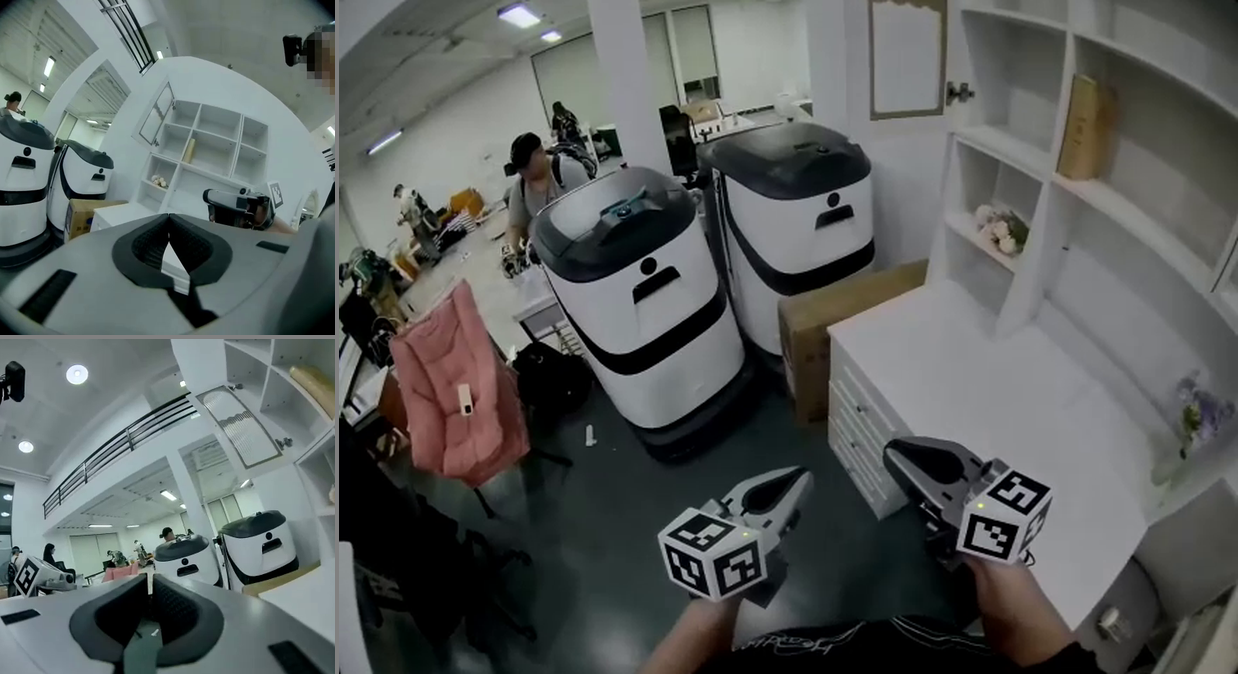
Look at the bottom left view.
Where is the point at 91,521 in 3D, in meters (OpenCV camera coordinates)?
(-3.012, 0.573, 4.284)

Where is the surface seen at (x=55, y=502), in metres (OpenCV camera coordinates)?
(-4.075, -0.205, 3.410)

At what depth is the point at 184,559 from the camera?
957 mm

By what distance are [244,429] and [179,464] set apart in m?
1.44

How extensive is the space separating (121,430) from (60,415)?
2041mm

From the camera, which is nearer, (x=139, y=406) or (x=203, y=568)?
(x=203, y=568)

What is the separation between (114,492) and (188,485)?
1829 mm

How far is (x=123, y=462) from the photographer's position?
92.23 inches

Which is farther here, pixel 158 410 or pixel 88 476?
pixel 88 476

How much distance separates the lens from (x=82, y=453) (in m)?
3.35

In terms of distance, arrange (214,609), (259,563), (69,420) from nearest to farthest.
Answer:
(214,609) → (259,563) → (69,420)

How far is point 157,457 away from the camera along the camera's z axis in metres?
2.08

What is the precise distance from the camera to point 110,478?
243.0cm

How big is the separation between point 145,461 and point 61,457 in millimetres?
4204

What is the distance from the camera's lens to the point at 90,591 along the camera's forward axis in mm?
59

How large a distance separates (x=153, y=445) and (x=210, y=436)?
3.263 ft

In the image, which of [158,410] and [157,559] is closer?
[157,559]

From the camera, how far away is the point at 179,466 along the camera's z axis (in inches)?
76.48

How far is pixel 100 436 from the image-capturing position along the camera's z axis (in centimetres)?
316.6

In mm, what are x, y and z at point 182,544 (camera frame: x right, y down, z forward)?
(131, 328, 1030)

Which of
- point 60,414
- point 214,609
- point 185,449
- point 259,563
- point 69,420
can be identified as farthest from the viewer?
point 69,420

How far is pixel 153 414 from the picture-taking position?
8.098 feet

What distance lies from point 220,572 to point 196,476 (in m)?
2.89
